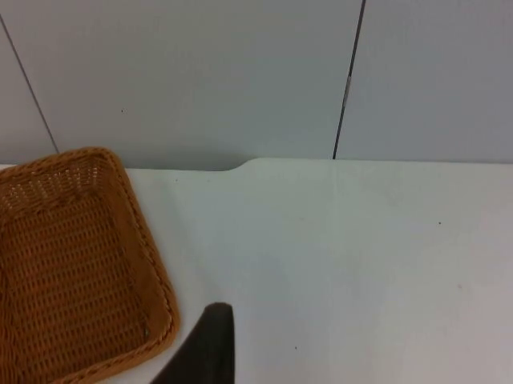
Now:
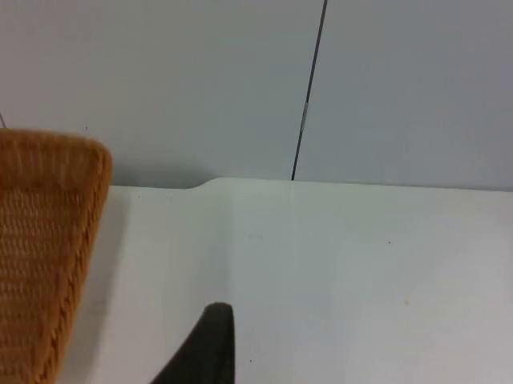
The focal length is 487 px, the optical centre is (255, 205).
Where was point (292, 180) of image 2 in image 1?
[334, 159]
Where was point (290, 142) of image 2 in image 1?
[331, 120]
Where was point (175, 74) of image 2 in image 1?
[211, 52]
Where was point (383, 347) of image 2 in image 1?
[434, 335]
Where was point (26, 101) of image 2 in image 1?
[62, 85]
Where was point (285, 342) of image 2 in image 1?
[330, 329]
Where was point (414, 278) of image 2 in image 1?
[466, 261]
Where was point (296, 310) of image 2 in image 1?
[341, 295]
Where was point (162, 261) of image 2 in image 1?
[202, 245]
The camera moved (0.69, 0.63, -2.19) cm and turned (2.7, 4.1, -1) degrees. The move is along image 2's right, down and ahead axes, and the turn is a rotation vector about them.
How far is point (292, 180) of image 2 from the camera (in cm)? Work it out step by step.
In image 1: (334, 159)
Lens distortion: small
Without the rotation = (334, 159) rotated by (-2.7, -4.1, 1) degrees = (299, 183)
Parallax in x = 299 − 292 = 7 px, too small to triangulate
Depth by eye ≈ 74.4 cm
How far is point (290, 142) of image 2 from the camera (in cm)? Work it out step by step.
In image 1: (331, 120)
Lens distortion: small
Without the rotation = (331, 120) rotated by (-2.7, -4.1, 1) degrees = (296, 145)
Parallax in x = 296 − 290 = 6 px, too small to triangulate
Depth by eye ≈ 68.4 cm
